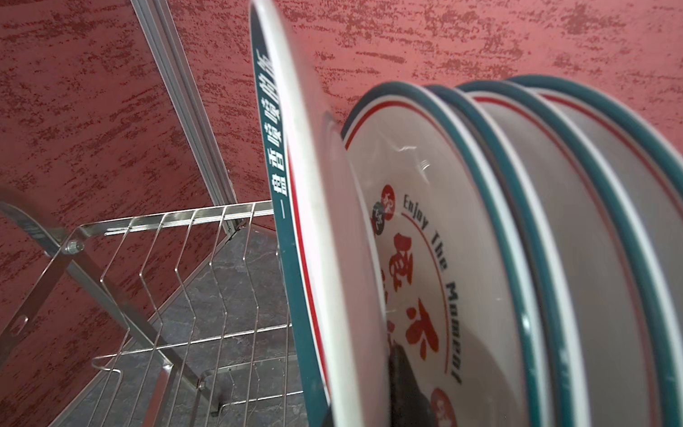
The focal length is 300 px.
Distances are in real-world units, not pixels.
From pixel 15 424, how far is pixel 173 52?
0.539 metres

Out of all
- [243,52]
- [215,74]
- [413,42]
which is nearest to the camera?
[413,42]

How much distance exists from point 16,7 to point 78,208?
0.778 feet

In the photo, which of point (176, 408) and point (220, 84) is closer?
point (176, 408)

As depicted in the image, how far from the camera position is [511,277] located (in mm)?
78

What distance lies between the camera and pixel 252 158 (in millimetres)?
604

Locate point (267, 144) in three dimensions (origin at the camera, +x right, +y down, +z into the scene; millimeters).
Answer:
(-36, -33, 154)

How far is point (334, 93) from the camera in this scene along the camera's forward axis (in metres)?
0.429

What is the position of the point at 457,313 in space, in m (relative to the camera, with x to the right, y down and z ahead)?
(0.037, 0.029, 0.096)

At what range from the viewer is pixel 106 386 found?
51.3 cm

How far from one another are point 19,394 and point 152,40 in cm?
50.2

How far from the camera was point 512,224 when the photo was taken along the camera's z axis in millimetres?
79

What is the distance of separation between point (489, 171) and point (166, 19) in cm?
56.5

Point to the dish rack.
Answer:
(153, 229)

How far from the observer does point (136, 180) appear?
1.767ft

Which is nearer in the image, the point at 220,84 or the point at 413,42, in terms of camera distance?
the point at 413,42

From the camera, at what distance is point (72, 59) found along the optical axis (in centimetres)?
41.9

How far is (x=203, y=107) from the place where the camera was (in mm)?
577
